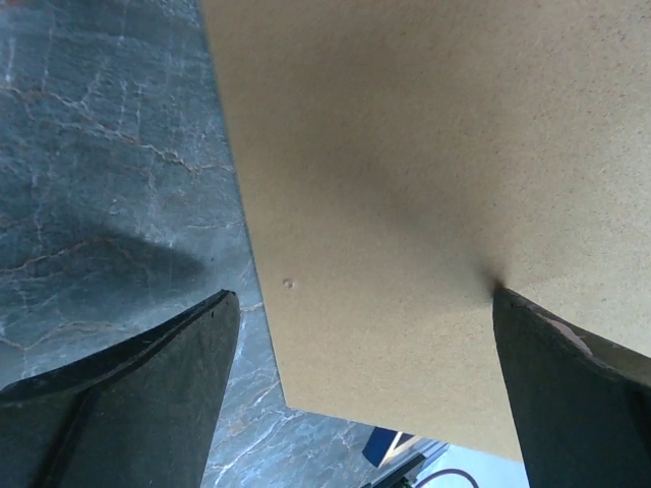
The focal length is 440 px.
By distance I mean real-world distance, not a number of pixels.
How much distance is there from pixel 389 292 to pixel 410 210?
0.035m

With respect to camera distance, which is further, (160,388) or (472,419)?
(472,419)

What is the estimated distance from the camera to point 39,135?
100 millimetres

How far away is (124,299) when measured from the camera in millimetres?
134

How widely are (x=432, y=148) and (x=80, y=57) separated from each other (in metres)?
0.089

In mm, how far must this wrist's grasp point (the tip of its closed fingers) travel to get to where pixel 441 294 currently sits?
28

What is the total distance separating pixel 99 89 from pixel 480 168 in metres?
0.099

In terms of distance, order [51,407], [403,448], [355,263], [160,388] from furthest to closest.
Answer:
[403,448]
[355,263]
[160,388]
[51,407]

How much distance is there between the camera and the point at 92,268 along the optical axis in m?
0.123

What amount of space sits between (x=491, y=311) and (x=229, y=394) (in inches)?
4.67

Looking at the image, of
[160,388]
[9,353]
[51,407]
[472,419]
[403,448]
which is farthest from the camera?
[403,448]

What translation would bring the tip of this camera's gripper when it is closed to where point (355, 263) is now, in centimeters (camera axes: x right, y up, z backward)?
(-0.2, 1.2, -0.8)

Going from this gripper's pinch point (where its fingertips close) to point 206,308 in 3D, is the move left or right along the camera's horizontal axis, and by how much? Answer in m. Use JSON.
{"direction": "left", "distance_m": 0.046}

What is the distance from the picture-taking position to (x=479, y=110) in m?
0.117

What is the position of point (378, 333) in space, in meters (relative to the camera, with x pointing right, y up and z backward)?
(0.022, -0.036, -0.175)

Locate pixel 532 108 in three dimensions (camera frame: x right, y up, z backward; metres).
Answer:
(0.055, 0.036, -0.112)

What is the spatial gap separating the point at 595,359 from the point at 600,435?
0.047 ft

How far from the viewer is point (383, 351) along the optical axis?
180 millimetres

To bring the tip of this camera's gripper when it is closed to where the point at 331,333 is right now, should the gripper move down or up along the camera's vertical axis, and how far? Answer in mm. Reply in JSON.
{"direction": "down", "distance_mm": 19}

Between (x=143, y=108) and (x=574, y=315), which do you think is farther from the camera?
(x=574, y=315)

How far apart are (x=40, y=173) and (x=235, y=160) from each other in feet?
0.169

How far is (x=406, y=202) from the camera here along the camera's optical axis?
0.138m

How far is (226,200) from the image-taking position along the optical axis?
0.145 m

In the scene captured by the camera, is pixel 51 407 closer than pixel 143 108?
Yes

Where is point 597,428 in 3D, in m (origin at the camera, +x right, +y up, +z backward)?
(0.050, -0.034, -0.075)

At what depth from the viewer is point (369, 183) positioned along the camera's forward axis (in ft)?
0.454

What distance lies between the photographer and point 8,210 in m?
0.102
